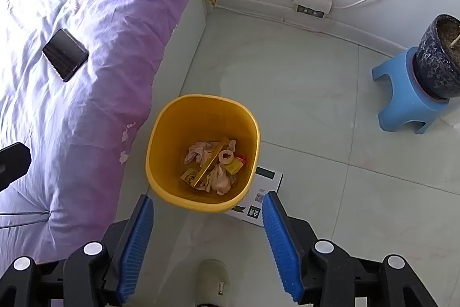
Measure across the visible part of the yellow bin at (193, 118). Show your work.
True span ≈ 22.8 cm
Edges: (191, 209), (214, 95)
Span in pixels = √((214 - 191)² + (209 - 95)²) = 116 px
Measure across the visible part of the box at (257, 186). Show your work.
True span ≈ 15.6 cm
Edges: (243, 220), (265, 168)
Span in pixels = √((265 - 243)² + (220 - 168)²) = 56 px
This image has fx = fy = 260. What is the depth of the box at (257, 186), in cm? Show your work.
Depth = focal length · true span / span in pixels = 260 · 15.6 / 56 = 72.4 cm
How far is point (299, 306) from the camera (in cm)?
68.2
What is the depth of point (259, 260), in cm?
74.8
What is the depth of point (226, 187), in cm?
64.3
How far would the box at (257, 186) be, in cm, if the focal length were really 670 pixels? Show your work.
Depth = focal length · true span / span in pixels = 670 · 15.6 / 56 = 186.6 cm
